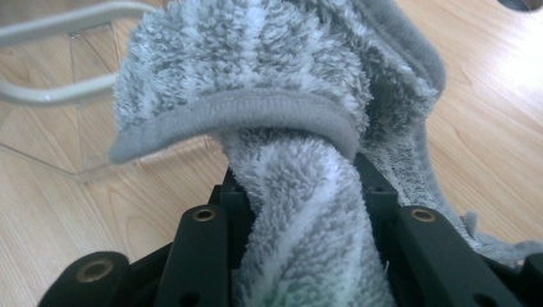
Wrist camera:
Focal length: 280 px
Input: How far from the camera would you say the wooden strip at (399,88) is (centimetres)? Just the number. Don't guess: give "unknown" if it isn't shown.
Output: unknown
Input: At which pixel can you see the grey striped fluffy cloth, and how far away, in centimetres? Don't guess: give "unknown" if it isn't shown.
Output: (269,96), 6.9 centimetres
Input: How much is the distance from the spot at (361,200) to the spot at (261,142) (centimetres)? Just the number.
Output: 3.1
Input: Quick one: depth of the spot at (219,165) (centimetres)? Just the number.
Output: 21.7
